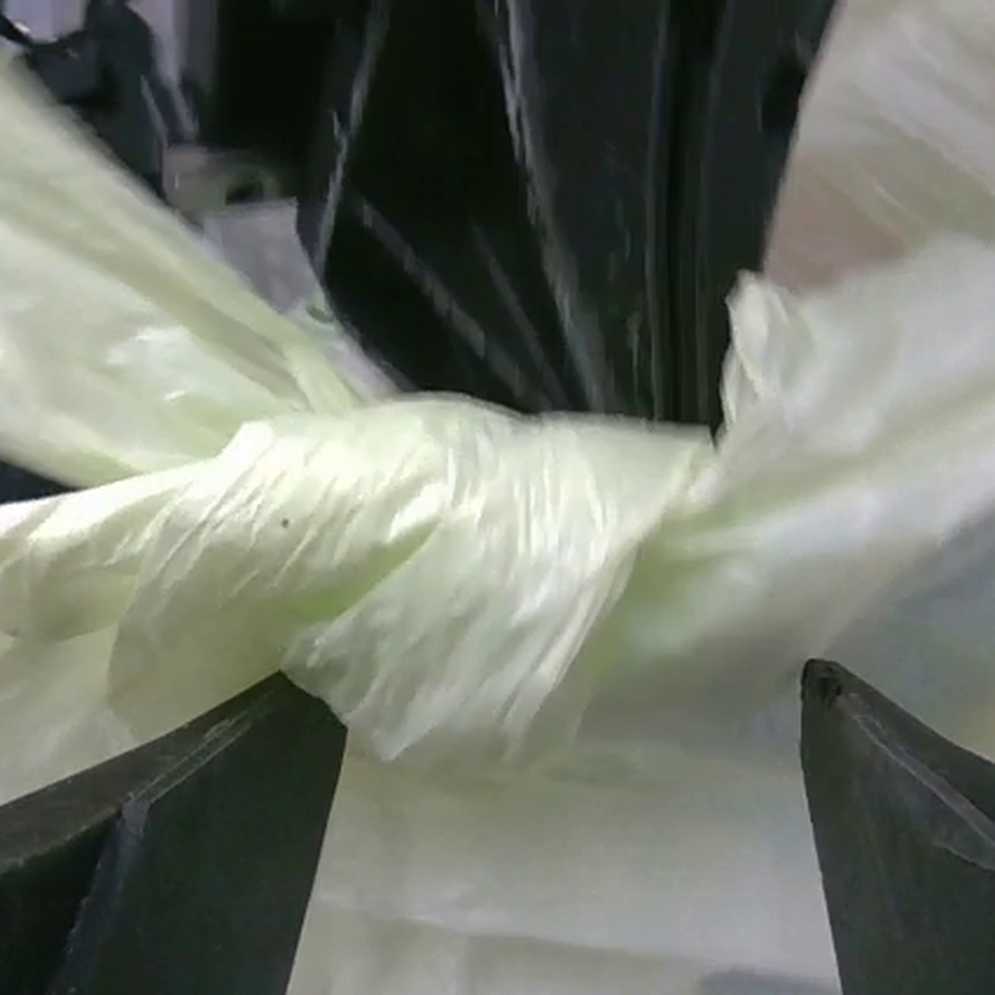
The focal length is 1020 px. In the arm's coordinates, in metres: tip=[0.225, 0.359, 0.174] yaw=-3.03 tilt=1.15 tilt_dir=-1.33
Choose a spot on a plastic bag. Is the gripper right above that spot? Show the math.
Plastic bag: pixel (540, 589)
Spot straight below the gripper: (565, 683)
Error right in the image ≈ 0.011 m (as if seen from straight overhead; perspective puts the point's pixel left of the landing spot)
Error up in the image ≈ 0.005 m
Image right, in the arm's axes = (cos(yaw), sin(yaw)) = (cos(-3.03), sin(-3.03)) = (-0.994, -0.111)
Image up, in the arm's axes = (-sin(yaw), cos(yaw)) = (0.111, -0.994)
Move = error right * image right + error up * image up = 0.011 * (-0.994, -0.111) + 0.005 * (0.111, -0.994) = (-0.010, -0.006) m
New position = tip + move = (0.225, 0.359) + (-0.010, -0.006) = (0.215, 0.353) m
Length of the move = sqrt((-0.010)^2 + (-0.006)^2) = 0.012 m
Lined up (within 0.02 m)? 0.012 < 0.02, so yes
